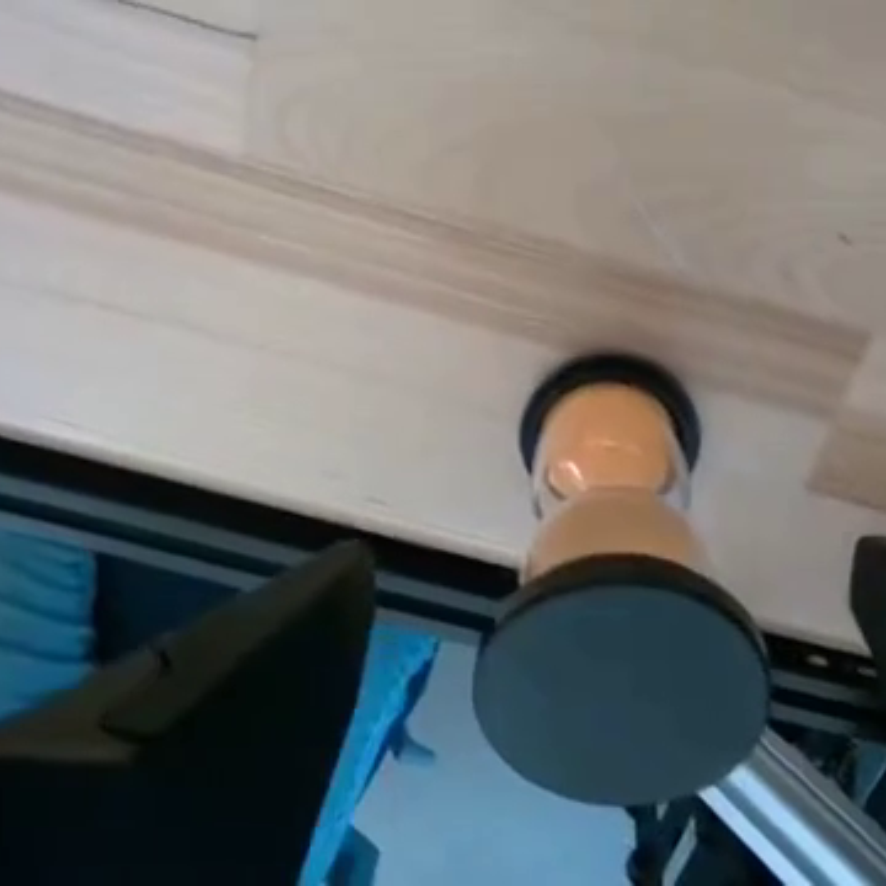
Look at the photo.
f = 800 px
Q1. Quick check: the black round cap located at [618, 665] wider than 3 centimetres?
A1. Yes.

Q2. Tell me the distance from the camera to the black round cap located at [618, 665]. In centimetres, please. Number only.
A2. 12.0

